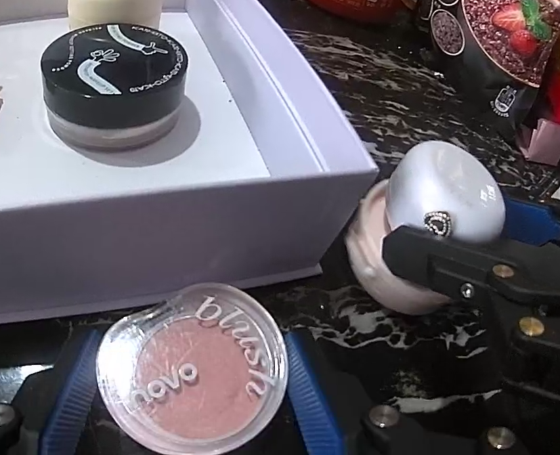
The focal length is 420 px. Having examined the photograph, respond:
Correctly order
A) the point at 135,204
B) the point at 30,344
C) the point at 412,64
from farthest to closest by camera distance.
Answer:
the point at 412,64 → the point at 30,344 → the point at 135,204

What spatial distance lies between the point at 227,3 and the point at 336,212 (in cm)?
14.7

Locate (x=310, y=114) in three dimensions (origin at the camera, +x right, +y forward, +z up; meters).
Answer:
(0.013, 0.155, 0.043)

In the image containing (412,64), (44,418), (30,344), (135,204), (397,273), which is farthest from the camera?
(412,64)

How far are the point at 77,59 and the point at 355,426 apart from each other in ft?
0.565

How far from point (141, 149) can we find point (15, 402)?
12.9 cm

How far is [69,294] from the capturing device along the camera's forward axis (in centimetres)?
11.8

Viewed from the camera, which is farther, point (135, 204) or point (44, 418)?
point (135, 204)

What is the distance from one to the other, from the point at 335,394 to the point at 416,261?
63 millimetres

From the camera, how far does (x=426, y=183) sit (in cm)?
14.3

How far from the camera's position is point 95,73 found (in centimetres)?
15.2

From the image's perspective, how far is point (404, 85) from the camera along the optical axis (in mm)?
296

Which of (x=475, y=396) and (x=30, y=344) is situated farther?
(x=475, y=396)

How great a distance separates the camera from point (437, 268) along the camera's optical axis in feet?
0.425

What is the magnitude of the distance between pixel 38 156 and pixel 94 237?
8.7 cm

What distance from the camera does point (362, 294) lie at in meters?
0.171

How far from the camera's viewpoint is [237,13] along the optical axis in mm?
200

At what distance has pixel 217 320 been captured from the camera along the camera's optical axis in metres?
0.122

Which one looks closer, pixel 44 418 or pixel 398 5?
pixel 44 418

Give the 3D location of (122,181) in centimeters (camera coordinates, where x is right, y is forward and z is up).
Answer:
(-6.5, 16.3, 2.0)

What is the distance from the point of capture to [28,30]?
0.211 m

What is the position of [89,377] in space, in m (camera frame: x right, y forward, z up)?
(-0.050, 0.099, -0.041)

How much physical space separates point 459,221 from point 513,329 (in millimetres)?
51
